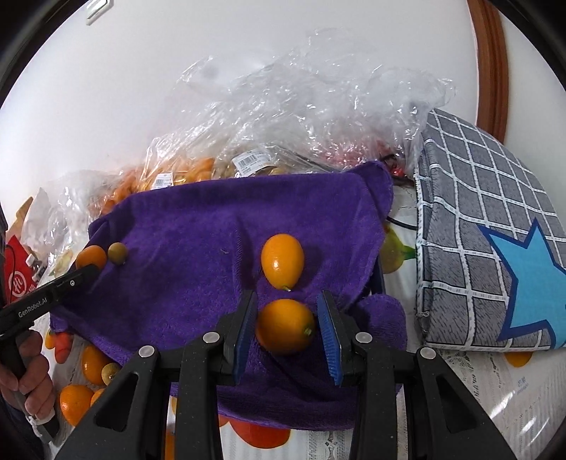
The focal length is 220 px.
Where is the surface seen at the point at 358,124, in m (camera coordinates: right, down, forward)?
(0.081, -0.132, 0.213)

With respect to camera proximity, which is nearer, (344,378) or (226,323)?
(344,378)

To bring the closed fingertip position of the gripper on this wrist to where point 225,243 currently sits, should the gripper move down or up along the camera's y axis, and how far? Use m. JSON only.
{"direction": "up", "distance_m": 0.033}

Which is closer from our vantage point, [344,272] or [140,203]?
[344,272]

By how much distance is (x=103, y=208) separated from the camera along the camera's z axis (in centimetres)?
29.1

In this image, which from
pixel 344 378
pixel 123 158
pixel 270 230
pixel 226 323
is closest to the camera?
pixel 344 378

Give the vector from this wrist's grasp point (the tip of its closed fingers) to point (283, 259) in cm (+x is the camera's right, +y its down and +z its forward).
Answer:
(-0.4, -2.4, 2.0)

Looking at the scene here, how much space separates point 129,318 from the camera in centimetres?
15.2

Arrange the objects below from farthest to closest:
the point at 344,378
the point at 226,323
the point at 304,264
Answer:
the point at 304,264 → the point at 226,323 → the point at 344,378

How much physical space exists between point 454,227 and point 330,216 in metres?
0.121

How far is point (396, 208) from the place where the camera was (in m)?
0.215

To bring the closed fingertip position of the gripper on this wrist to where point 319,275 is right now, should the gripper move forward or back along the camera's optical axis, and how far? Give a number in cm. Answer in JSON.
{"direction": "forward", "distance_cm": 3.3}

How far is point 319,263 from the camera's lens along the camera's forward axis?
173 millimetres

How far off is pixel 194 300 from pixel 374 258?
0.139 meters

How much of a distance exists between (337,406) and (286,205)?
188 mm

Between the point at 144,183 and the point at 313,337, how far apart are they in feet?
1.244

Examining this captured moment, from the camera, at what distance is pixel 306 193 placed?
21.8 cm

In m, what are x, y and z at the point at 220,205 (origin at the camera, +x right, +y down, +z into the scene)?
(-0.079, -0.041, 0.247)

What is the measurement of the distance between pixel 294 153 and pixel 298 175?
0.049 metres

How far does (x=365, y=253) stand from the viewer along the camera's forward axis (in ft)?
0.457

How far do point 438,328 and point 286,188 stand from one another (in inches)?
7.35

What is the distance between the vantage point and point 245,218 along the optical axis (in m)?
0.226

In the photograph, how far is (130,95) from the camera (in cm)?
28.9

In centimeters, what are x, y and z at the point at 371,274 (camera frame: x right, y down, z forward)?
(5.3, 2.1, 12.9)

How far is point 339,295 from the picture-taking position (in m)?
0.134

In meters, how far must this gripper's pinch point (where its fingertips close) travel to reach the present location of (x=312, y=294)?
0.025
